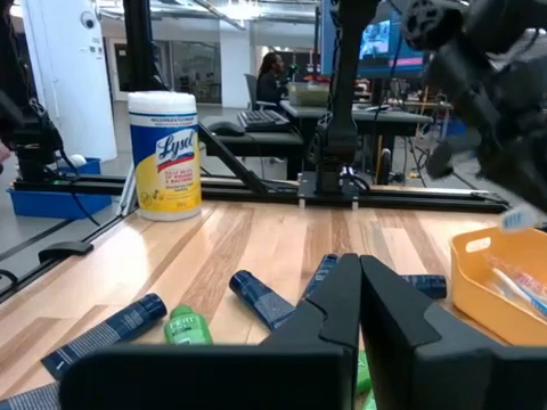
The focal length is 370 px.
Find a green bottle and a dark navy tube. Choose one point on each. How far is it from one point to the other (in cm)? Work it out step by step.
Green bottle: at (185, 329), depth ≈ 33.8 cm
Dark navy tube: at (127, 325), depth ≈ 35.1 cm
Gap across the image ≈ 6.1 cm
Depth gap = 35.1 - 33.8 = 1.3 cm
Distance = √(gap across the image² + depth gap²) = √(6.1² + 1.3²) = 6.2 cm
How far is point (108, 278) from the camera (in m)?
0.458
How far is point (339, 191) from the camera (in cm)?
76.6
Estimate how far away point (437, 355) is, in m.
0.053
